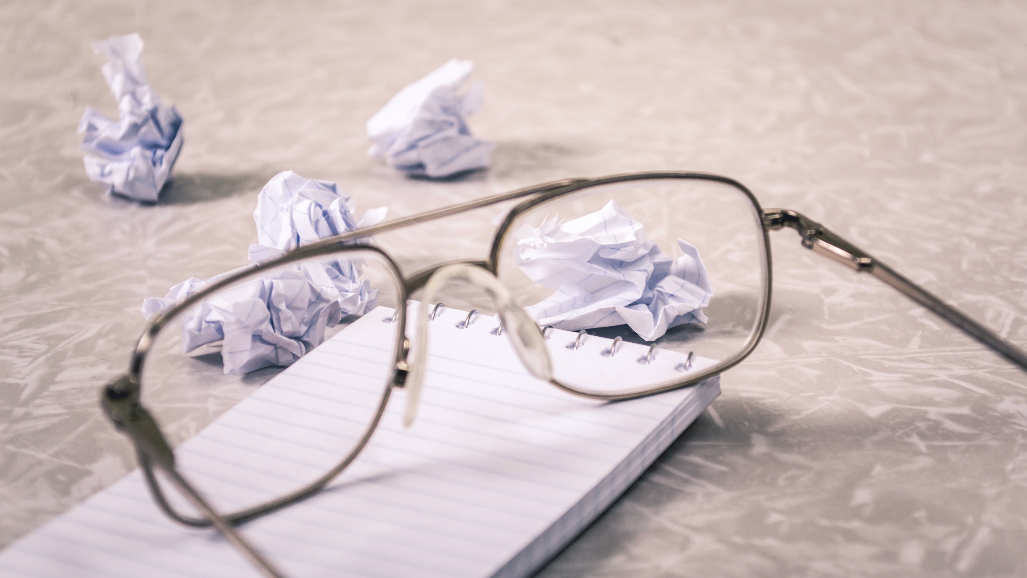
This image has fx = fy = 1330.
[INFO] the eyeglass nose pad near [507, 315] grip opening: 2.5 cm.
[INFO] required jaw opening for the eyeglass hinge near [818, 239]: 0.5 cm.
[INFO] real distance the eyeglass hinge near [818, 239] to the eyeglass nose pad near [507, 315]: 6.9 cm.
